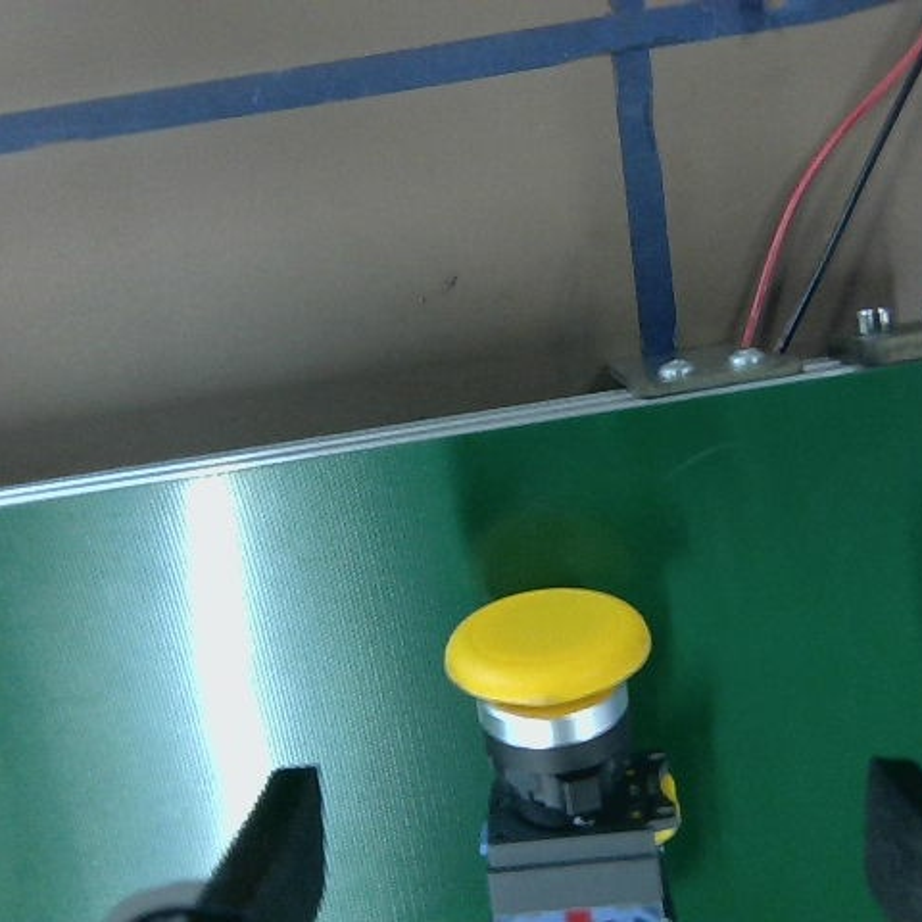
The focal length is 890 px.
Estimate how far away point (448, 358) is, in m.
0.250
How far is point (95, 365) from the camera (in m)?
0.254
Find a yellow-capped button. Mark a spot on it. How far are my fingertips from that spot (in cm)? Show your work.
Where the fingertips would meet: pixel (588, 782), depth ~ 16.0 cm
Yellow-capped button: pixel (546, 648), depth ~ 16.8 cm
Forward = object depth - fingertip depth = 16.8 - 16.0 = 0.8 cm
Right of the fingertips ~ -0.7 cm
Down from the fingertips ~ -2.2 cm
Distance = sqrt(forward**2 + right**2 + down**2) = sqrt(0.8**2 + (-0.7)**2 + (-2.2)**2) = 2.4 cm
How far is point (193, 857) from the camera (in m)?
0.203
